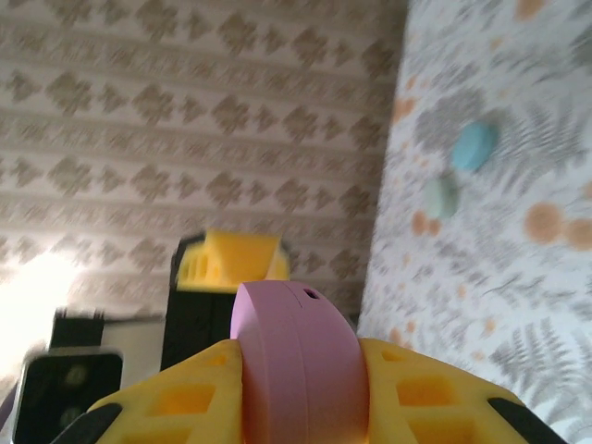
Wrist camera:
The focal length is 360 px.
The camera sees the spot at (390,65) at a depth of 71.7 cm.
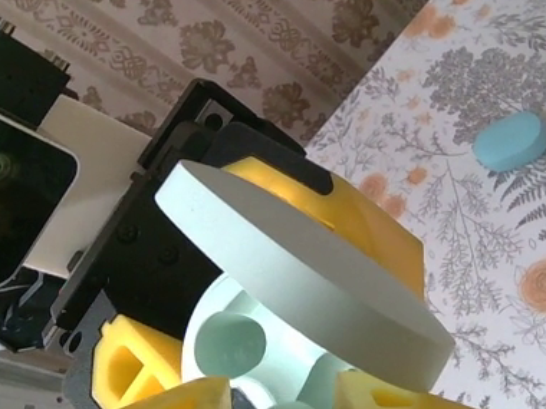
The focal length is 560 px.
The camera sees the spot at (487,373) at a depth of 41.7 cm.
